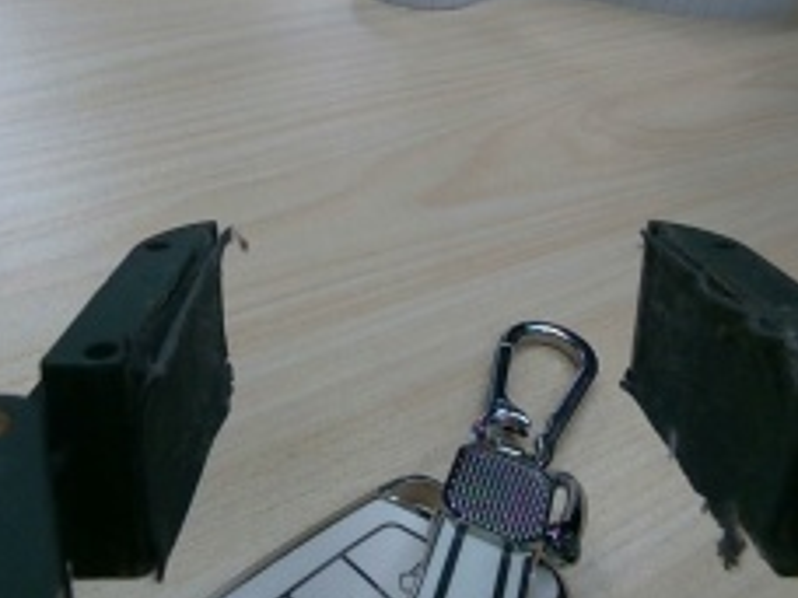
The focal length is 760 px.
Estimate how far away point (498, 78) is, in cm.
26.9
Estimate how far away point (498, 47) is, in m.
0.29
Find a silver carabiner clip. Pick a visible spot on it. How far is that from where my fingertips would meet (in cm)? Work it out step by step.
Where the fingertips would meet: at (435, 271), depth ≈ 11.4 cm
Silver carabiner clip: at (502, 428), depth ≈ 14.2 cm
Ahead = object depth - fingertip depth = 14.2 - 11.4 = 2.8 cm
Right of the fingertips ≈ 1.5 cm
Down from the fingertips ≈ 3.1 cm
Distance = sqrt(ahead^2 + right^2 + down^2) = sqrt(2.8^2 + 1.5^2 + 3.1^2) = 4.4 cm
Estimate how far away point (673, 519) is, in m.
0.14
